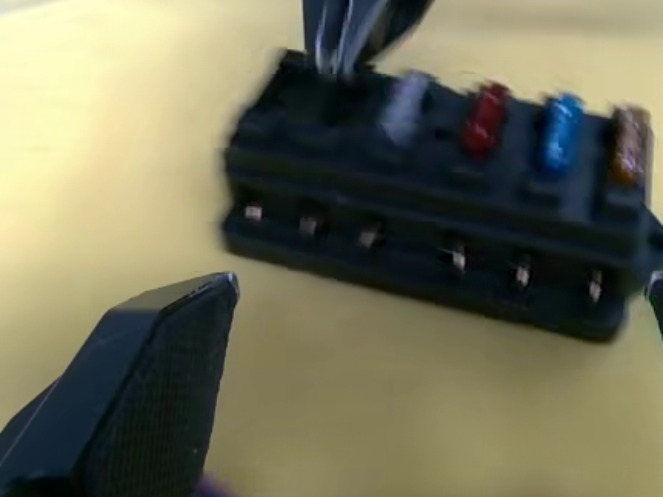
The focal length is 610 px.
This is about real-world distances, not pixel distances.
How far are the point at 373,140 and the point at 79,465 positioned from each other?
0.08 metres

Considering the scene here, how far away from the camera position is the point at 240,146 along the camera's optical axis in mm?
129

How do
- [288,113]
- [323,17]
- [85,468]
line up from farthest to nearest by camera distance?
[288,113] > [323,17] > [85,468]

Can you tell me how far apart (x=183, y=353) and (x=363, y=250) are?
0.202ft

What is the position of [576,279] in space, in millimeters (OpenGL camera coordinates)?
(50, -6, -120)

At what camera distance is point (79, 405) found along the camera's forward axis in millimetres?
65

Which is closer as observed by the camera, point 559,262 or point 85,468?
point 85,468

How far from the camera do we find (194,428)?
0.08 metres

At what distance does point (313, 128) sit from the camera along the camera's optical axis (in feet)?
0.42

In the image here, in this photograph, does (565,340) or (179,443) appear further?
(565,340)

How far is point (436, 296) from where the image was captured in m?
0.13

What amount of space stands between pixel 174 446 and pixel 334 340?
0.06 metres

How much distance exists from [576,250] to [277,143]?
0.211ft

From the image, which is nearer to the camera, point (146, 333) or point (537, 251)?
point (146, 333)

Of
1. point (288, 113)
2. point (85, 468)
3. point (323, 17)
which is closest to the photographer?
point (85, 468)

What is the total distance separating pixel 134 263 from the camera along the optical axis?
0.15 m

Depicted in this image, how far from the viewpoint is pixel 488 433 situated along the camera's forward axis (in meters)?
0.11

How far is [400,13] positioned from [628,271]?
0.07 metres

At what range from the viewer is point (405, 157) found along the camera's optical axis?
12.0 centimetres

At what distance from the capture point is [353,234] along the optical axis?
0.441 ft

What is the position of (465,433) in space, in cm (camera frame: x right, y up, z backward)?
(2.6, -3.5, -11.4)

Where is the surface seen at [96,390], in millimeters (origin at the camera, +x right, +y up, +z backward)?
(-25, -15, -67)

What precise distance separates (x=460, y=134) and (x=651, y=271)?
0.169ft
